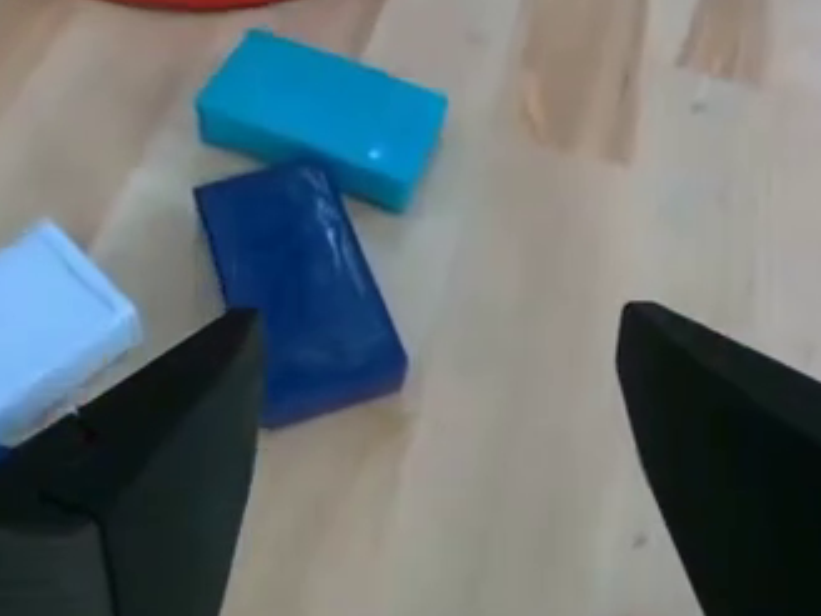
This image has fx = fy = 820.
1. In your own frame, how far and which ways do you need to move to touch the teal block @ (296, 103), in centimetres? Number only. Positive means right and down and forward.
-3.5, -0.5, 12.2
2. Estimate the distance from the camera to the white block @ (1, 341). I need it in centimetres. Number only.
17.4
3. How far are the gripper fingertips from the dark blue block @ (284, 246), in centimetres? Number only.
9.1
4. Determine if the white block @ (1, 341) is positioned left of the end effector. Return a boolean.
true
